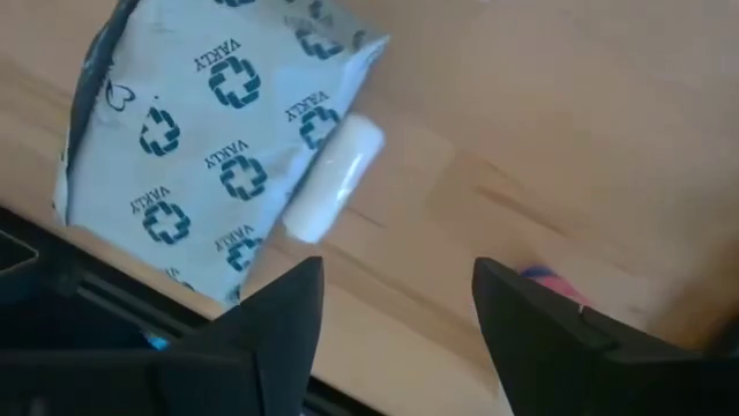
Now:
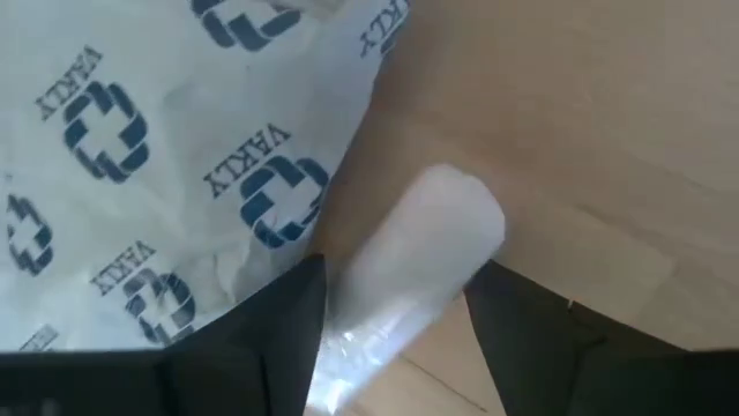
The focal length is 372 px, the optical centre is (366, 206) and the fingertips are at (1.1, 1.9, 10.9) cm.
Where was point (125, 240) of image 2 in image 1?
[231, 139]
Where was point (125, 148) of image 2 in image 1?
[245, 91]
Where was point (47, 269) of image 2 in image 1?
[172, 152]
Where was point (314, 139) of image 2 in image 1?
[337, 101]
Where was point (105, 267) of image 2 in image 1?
[214, 153]
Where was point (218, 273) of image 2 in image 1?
[284, 161]
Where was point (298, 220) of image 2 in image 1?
[323, 136]
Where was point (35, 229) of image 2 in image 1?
[167, 129]
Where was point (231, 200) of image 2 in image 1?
[296, 123]
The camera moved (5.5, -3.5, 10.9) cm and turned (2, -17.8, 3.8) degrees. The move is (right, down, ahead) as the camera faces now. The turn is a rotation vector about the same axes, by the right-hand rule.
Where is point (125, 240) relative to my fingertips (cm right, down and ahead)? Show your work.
Same point in image 1: (231, 139)
Lens distortion: small
With the camera's turn undone = (231, 139) rotated by (-2, 17.8, -3.8) degrees = (349, 161)
Parallax in x = 349 − 125 = 224 px
Pixels from centre = 349 − 366 = -17 px
Depth = (focal length × move right − pixels from centre × move ahead) / parallax = (372 × 5.5 − (-17) × 10.9) / 224 = (2046 − (-185.3)) / 224 = 2231.3 / 224 = 10.0 cm
Right of the camera = (x − centre x) × depth / focal length = (125 − 366) × 10.0 / 372 = -6.5 cm
Down from the camera = (y − centre y) × depth / focal length = (240 − 206) × 10.0 / 372 = 0.9 cm
Offset = (right, down, depth) − fingertips = (-6.5, 0.9, 10.0) − (1.1, 1.9, 10.9) = (-7.6, -1.0, -0.9) cm
Would closing now pinch that exact spot? no
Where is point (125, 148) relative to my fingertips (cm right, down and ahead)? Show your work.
Same point in image 1: (245, 91)
Lens distortion: small
With the camera's turn undone = (245, 91) rotated by (-2, 17.8, -3.8) degrees = (359, 115)
Parallax in x = 359 − 125 = 234 px
Pixels from centre = 359 − 366 = -7 px
Depth = (focal length × move right − pixels from centre × move ahead) / parallax = (372 × 5.5 − (-7) × 10.9) / 234 = (2046 − (-76.3)) / 234 = 2122.3 / 234 = 9.1 cm
Right of the camera = (x − centre x) × depth / focal length = (125 − 366) × 9.1 / 372 = -5.9 cm
Down from the camera = (y − centre y) × depth / focal length = (148 − 206) × 9.1 / 372 = -1.4 cm
Offset = (right, down, depth) − fingertips = (-5.9, -1.4, 9.1) − (1.1, 1.9, 10.9) = (-7.0, -3.3, -1.8) cm
Would closing now pinch that exact spot? no
